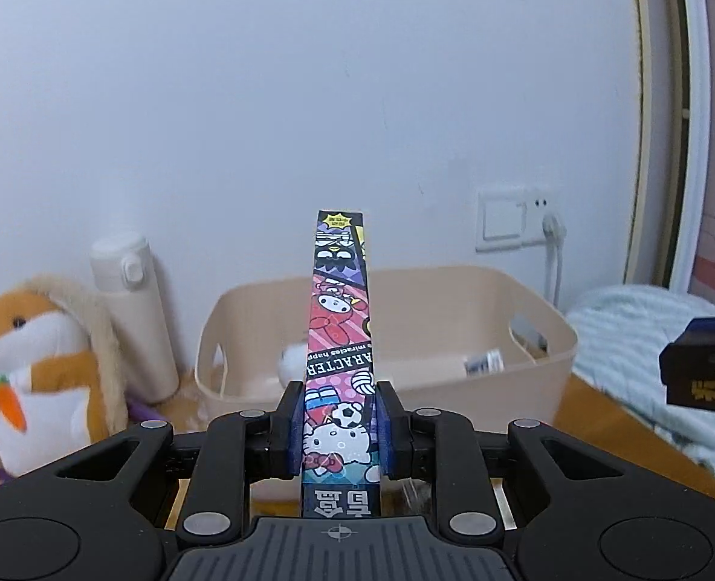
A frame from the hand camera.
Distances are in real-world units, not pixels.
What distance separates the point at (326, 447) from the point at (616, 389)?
approx. 47.3 cm
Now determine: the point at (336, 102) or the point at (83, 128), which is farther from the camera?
the point at (336, 102)
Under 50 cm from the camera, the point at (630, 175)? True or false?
false
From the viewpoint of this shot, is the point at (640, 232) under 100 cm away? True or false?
true
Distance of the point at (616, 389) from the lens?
approx. 46.6 cm
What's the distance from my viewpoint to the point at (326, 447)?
approx. 12.1 cm
